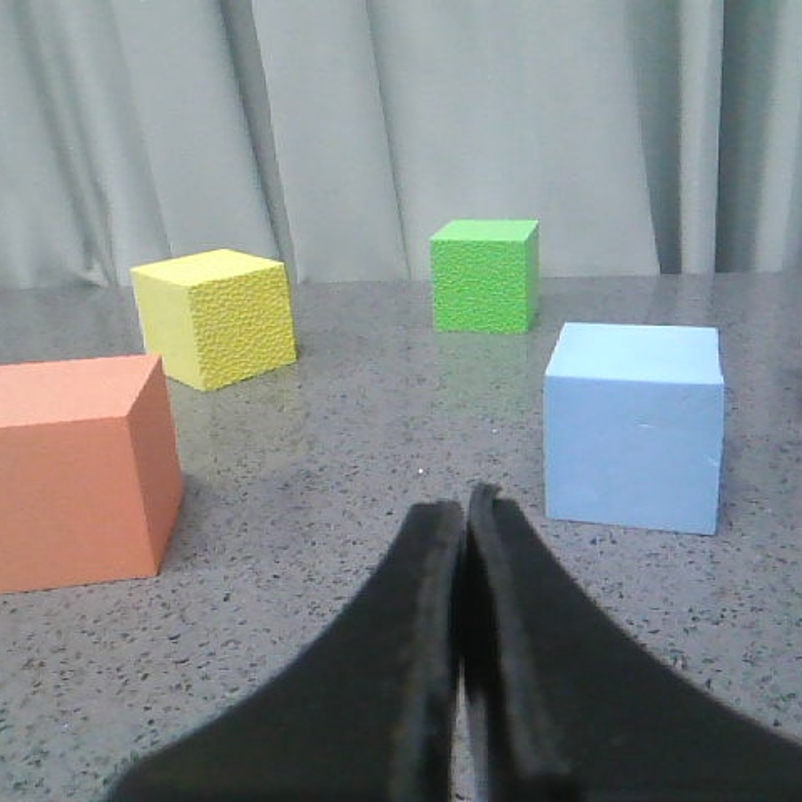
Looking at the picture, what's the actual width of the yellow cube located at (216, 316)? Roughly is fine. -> 8 centimeters
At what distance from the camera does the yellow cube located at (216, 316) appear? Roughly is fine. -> 44 centimeters
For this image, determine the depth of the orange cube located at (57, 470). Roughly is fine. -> 27 centimeters
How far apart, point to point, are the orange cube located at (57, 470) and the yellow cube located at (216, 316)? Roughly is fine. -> 18 centimeters
